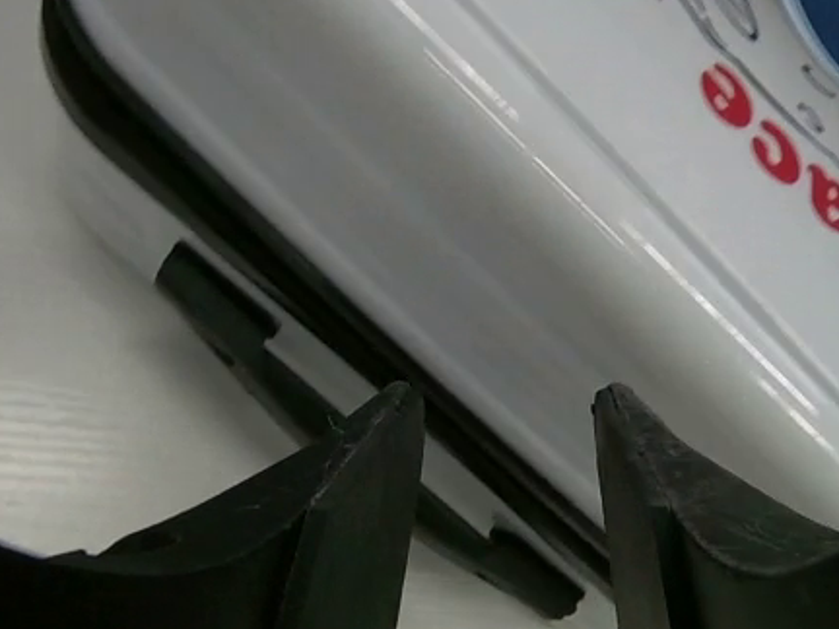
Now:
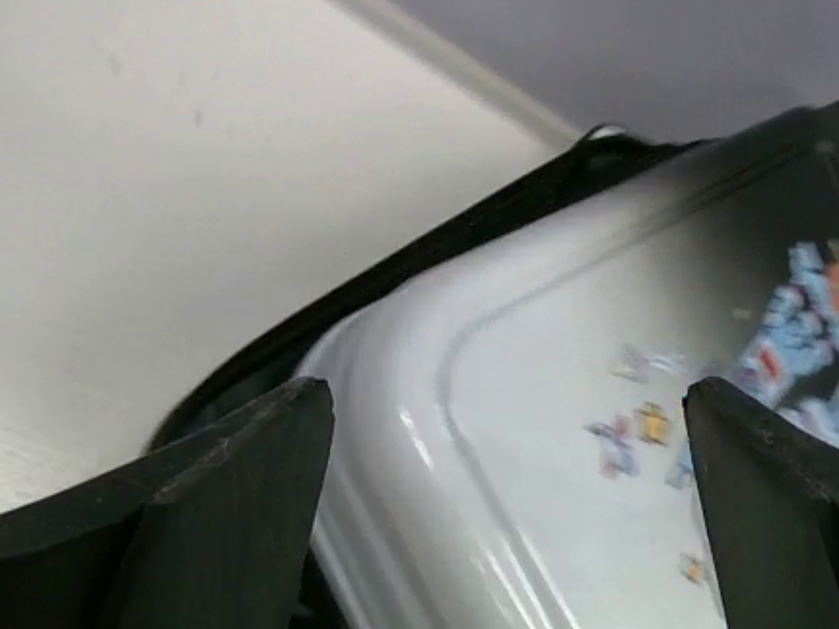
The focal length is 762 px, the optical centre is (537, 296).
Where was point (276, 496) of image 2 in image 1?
on the gripper
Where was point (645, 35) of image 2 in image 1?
out of view
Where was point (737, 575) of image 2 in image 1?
on the gripper
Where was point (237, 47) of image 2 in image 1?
out of view
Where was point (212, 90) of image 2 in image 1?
out of view
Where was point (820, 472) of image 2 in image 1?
on the gripper
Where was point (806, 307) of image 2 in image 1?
out of view
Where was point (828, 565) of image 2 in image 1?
on the gripper
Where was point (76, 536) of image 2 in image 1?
on the gripper
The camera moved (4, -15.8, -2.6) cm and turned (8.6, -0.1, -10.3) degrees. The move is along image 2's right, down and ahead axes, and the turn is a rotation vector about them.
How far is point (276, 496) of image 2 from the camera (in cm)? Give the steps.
In image 1: it moves with the camera, so can't triangulate
Depth by eye ~ 11.7 cm
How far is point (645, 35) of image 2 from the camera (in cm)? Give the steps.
In image 1: out of view, so can't triangulate
Depth by eye ~ 56.2 cm
